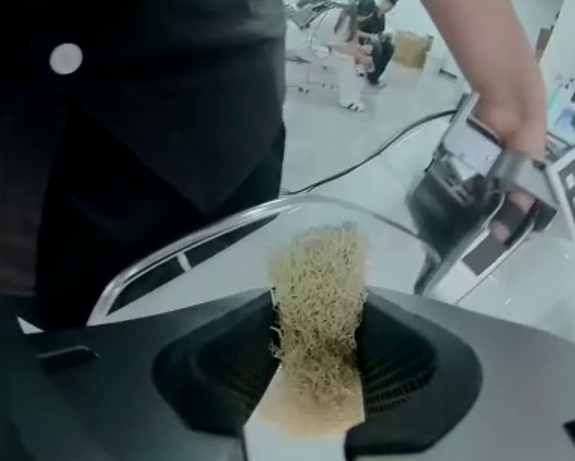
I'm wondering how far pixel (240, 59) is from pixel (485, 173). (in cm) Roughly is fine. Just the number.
20
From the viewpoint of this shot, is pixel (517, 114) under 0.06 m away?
no
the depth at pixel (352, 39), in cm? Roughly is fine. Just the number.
142
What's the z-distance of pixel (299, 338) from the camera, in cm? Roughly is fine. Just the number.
10
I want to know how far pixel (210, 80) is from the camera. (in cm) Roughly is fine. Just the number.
12
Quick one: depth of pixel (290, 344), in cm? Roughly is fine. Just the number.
11
